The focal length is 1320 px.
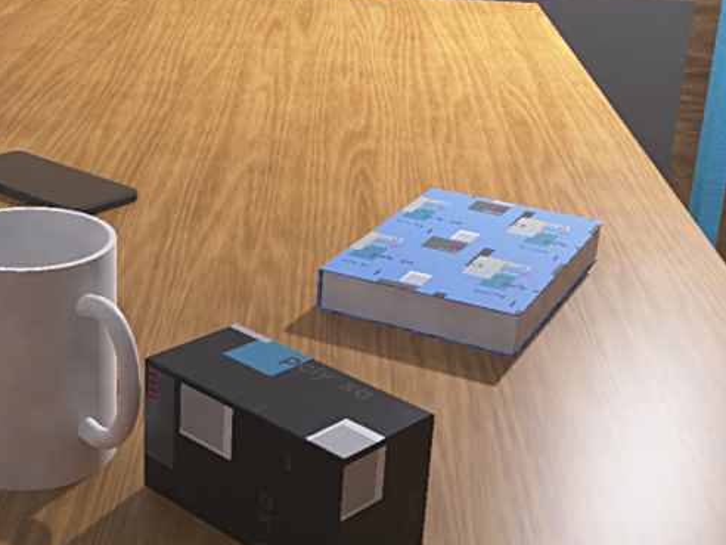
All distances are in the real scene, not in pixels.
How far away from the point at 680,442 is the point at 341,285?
237mm

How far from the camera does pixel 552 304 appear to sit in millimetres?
880

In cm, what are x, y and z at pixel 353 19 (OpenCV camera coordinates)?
(-1.3, -33.6, 175.2)

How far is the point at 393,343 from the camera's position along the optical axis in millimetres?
817

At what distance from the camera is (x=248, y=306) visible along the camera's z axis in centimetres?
85.4

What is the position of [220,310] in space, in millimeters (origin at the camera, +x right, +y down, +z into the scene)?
(-91, 25, 845)

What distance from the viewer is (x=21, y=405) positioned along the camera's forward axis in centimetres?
61.5

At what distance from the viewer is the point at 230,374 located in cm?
60.7

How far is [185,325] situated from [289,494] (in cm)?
26.8

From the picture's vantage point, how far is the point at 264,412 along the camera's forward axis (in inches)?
22.66

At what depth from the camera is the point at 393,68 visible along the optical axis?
1503 millimetres

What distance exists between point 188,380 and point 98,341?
57mm

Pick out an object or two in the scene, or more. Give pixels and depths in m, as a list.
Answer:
- book (462, 271): 0.860 m
- phone (45, 183): 1.028 m

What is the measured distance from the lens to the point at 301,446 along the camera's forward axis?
1.834 feet
